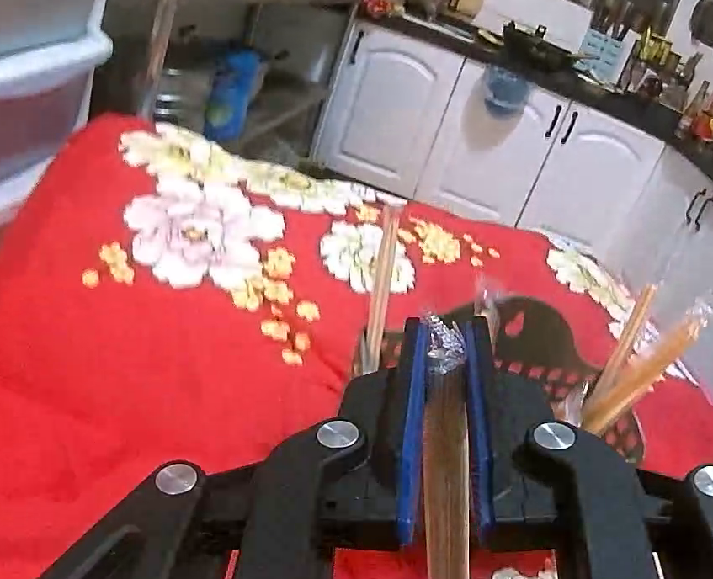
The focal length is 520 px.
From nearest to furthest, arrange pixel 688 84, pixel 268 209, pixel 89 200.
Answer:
pixel 89 200, pixel 268 209, pixel 688 84

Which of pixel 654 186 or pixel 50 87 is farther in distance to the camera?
pixel 654 186

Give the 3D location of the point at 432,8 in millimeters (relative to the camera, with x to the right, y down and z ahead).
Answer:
(279, -1123, 1855)

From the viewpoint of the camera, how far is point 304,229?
0.55m

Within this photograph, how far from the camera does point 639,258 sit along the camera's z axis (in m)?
1.64

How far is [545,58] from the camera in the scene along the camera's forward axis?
158.8cm

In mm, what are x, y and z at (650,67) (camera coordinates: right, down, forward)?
(1273, -953, 1856)

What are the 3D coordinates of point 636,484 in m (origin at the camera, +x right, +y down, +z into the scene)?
(0.040, 0.031, 0.065)

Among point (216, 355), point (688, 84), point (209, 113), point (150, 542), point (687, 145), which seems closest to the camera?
point (150, 542)

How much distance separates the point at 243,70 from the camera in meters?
1.02

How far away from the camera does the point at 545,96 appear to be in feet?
5.34

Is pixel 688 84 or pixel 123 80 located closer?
pixel 123 80

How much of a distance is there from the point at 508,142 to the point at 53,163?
156.5 centimetres

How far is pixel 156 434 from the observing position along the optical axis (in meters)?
0.32

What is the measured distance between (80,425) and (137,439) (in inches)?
1.59

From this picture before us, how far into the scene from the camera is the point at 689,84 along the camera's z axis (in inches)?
71.83

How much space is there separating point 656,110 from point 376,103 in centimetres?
116.1

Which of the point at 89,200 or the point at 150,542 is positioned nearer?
the point at 150,542

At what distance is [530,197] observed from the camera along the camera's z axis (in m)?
1.83

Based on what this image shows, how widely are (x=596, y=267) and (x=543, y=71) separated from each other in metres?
1.18

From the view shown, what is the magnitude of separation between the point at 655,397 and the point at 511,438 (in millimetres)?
512

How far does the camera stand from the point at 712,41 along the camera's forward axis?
1740 mm

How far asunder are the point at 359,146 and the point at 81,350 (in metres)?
1.66
